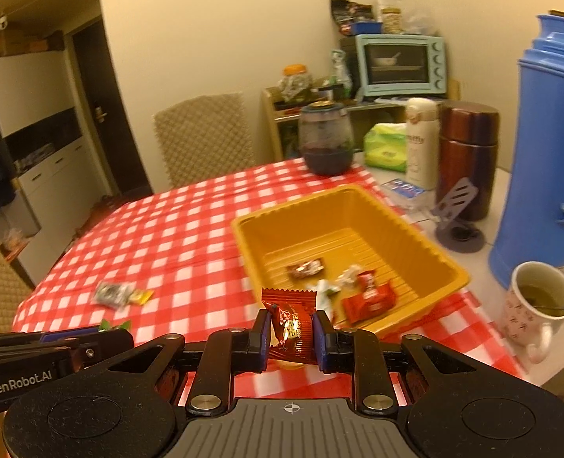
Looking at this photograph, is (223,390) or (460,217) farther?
(460,217)

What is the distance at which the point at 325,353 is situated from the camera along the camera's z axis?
90 millimetres

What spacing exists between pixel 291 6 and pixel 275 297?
1571 mm

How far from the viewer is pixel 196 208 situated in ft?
2.124

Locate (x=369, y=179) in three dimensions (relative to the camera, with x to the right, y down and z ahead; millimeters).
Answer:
(191, -112, 624)

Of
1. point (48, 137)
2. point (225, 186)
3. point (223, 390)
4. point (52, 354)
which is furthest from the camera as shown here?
point (48, 137)

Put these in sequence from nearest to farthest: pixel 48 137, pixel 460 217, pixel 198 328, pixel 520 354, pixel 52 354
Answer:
1. pixel 52 354
2. pixel 520 354
3. pixel 198 328
4. pixel 460 217
5. pixel 48 137

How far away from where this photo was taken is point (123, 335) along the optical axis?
0.138m

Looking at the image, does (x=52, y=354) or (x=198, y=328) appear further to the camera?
(x=198, y=328)

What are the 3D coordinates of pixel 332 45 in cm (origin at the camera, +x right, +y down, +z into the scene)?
(25.5, -96.3, 130.1)

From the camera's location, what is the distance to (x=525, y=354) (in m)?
0.221

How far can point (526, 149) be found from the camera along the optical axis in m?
0.241

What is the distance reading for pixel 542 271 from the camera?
0.241m

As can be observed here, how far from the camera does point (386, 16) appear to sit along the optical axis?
40.35 inches

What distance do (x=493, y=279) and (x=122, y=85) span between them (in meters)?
1.712

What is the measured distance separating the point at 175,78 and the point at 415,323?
4.981ft

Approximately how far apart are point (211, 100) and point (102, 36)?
240.5 centimetres

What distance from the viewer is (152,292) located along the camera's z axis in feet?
1.423

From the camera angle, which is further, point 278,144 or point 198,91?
point 198,91

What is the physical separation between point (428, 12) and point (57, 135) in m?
3.221

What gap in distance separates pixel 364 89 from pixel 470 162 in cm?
92.2

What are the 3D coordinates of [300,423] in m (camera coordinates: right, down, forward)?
(0.003, 0.039, 0.049)

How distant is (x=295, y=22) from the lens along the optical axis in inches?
48.60
